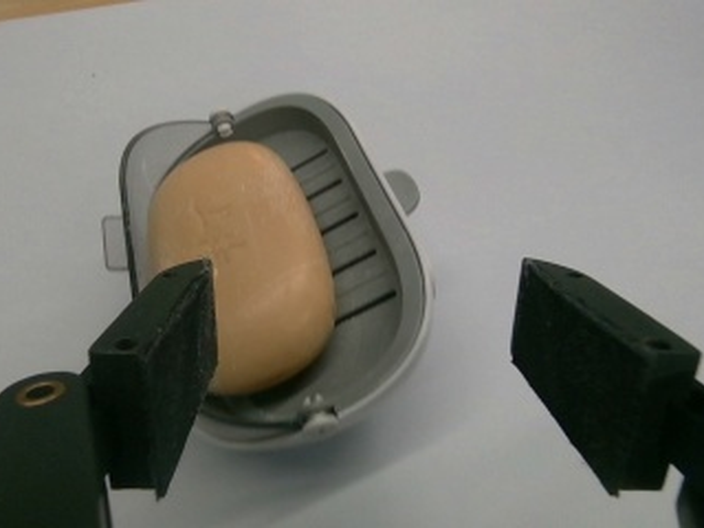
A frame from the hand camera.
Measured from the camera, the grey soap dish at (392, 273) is 0.160 meters away.
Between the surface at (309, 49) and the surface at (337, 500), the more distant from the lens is the surface at (309, 49).
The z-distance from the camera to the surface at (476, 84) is 0.303 meters.
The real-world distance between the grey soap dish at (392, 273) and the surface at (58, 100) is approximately 0.219 meters.
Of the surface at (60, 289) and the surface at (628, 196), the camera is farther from the surface at (628, 196).
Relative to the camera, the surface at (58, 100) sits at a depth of 0.251 meters.
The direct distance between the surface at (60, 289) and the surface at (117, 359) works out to 0.150 meters.
